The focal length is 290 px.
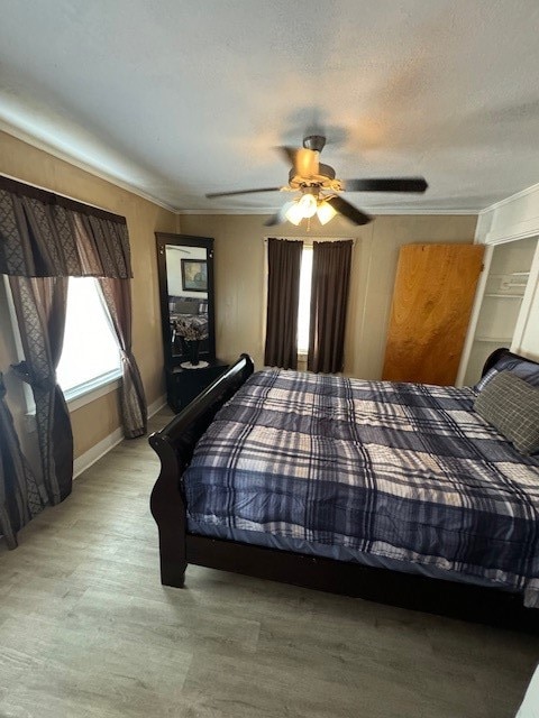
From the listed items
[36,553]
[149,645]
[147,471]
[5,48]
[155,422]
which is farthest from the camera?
[155,422]

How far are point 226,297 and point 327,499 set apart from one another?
9.78ft

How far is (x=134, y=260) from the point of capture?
2838 millimetres

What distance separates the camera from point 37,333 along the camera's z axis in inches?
71.2

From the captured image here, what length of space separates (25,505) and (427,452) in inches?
93.5

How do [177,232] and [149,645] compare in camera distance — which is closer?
[149,645]

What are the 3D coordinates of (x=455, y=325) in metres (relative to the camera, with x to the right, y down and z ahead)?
(2.03, -0.36, 3.19)

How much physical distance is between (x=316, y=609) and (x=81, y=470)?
201 centimetres

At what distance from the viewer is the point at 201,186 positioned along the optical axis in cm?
261

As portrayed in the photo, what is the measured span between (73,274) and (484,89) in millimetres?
2431

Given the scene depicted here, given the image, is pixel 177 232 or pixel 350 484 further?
pixel 177 232

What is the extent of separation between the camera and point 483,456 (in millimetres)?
1561

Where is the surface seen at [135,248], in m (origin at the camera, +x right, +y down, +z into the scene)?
(-1.31, -1.08, 2.85)

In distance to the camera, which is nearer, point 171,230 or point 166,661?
point 166,661

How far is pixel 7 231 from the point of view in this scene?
1.60m

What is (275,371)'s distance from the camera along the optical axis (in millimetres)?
2768

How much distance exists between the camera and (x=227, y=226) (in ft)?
11.7

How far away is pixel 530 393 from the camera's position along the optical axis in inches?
69.4

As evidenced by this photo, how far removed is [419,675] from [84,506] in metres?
2.09

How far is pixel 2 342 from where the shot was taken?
173 centimetres

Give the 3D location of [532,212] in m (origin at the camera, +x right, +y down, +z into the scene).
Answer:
(2.11, -1.18, 2.35)

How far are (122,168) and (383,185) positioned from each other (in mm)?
1942

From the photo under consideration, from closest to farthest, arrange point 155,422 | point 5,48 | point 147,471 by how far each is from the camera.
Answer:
point 5,48
point 147,471
point 155,422
